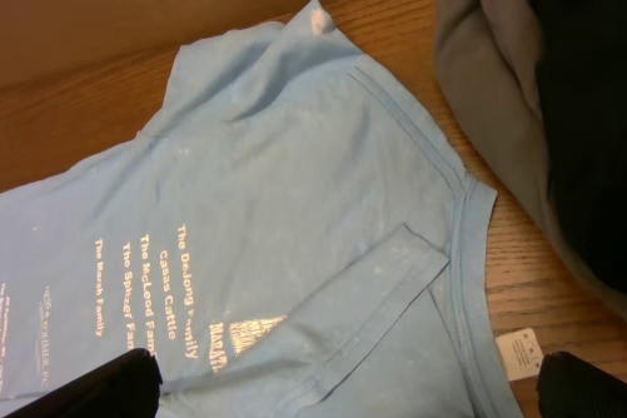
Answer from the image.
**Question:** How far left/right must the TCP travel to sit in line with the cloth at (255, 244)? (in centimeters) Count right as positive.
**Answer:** -7.4

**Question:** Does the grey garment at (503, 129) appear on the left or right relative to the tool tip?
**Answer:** right

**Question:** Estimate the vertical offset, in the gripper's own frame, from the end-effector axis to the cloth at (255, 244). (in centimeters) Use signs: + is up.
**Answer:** -7.7

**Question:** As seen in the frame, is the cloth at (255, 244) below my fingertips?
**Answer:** no

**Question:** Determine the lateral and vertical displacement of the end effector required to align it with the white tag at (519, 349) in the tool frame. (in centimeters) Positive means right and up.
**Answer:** (10.3, -10.0)

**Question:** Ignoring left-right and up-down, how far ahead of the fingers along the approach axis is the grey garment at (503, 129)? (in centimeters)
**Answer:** 16.0

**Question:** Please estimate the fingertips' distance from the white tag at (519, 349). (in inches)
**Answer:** 7.4

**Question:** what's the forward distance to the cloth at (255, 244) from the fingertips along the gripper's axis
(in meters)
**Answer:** 0.212

